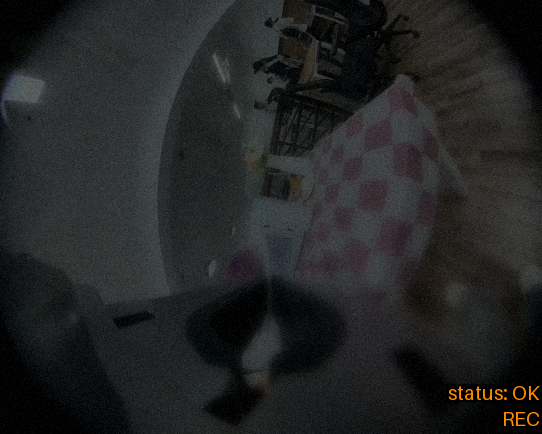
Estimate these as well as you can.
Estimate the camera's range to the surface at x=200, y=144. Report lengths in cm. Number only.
259

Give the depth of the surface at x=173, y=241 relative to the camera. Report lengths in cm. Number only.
238

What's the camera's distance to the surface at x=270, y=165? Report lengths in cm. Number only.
65

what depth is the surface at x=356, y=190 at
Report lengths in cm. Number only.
28

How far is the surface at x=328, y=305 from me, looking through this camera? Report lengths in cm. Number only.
6

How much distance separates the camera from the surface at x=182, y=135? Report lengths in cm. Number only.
197

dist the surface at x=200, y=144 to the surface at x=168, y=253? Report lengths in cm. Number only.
250

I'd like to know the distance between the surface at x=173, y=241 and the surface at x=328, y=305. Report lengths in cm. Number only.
323

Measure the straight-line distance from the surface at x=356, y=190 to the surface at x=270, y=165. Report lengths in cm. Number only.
47

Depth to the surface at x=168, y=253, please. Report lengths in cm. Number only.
140

